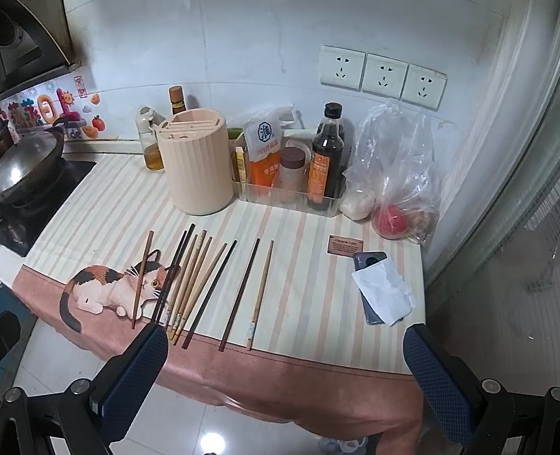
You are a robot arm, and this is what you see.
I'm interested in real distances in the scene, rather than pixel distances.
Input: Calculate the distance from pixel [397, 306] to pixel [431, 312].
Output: Straight line: 29.0 centimeters.
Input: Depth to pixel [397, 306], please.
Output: I'd estimate 46.1 centimeters.
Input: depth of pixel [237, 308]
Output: About 47.1 centimeters from the camera.
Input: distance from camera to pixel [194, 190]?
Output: About 55.6 centimeters.
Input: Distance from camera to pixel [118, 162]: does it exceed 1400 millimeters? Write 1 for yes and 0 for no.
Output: 0
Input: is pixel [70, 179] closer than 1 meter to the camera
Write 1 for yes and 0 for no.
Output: 1
